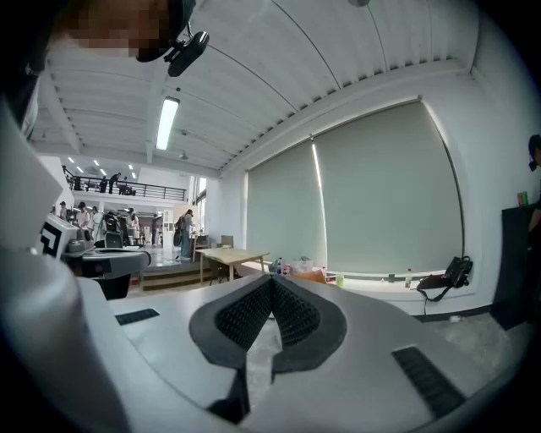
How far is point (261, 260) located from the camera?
2051 millimetres

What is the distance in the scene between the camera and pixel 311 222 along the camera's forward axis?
1.86m

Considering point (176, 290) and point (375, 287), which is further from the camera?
point (176, 290)

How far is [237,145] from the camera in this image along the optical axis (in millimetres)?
2554

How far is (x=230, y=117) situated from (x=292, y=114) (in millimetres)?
993

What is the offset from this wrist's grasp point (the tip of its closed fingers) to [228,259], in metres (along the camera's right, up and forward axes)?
(-0.595, -0.613, 1.645)

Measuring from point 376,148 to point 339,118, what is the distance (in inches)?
25.82

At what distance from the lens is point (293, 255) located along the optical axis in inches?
80.39

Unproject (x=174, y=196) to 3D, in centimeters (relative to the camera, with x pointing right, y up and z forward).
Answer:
(-470.3, 82.0, 543.8)

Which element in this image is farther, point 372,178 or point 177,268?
point 177,268

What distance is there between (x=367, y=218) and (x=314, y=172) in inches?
38.96

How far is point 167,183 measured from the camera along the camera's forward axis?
517.5cm

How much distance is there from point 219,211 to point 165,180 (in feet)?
13.47

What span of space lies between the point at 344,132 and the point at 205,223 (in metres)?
4.84

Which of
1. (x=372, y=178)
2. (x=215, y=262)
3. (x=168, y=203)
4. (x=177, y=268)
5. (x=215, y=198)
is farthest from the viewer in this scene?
(x=168, y=203)

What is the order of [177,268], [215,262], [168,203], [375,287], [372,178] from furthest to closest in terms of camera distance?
[168,203]
[177,268]
[215,262]
[372,178]
[375,287]

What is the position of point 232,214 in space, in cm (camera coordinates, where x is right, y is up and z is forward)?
(-90.9, -2.6, 305.2)

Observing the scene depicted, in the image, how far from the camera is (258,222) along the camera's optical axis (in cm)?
268.0

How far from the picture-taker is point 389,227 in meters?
1.12

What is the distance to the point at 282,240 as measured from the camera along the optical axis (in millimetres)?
2211

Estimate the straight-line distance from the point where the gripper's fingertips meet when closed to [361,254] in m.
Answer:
1.70

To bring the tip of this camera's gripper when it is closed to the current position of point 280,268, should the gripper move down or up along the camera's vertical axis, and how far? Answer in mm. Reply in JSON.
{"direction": "down", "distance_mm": 697}

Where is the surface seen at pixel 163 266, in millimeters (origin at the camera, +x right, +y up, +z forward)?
(-2735, -1375, 2593)

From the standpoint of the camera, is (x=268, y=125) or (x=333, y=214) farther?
(x=268, y=125)

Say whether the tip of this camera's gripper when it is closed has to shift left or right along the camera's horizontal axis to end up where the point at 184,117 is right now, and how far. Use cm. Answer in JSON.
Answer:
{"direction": "left", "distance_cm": 134.7}

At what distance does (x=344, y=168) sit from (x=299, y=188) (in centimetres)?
74.2

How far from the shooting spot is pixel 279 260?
6.387 feet
